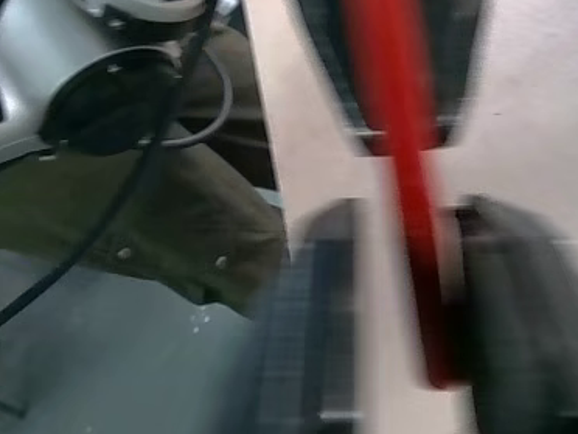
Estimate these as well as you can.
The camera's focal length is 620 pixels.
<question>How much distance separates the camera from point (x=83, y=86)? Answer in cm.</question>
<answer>26.5 cm</answer>
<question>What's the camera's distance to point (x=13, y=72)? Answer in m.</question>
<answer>0.266 m</answer>
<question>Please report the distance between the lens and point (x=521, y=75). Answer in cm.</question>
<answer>27.3 cm</answer>
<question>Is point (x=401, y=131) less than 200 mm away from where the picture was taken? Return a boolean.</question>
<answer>true</answer>
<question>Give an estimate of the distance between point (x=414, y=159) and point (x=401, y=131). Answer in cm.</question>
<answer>0.4 cm</answer>
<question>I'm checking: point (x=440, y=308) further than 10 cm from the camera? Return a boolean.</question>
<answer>false</answer>
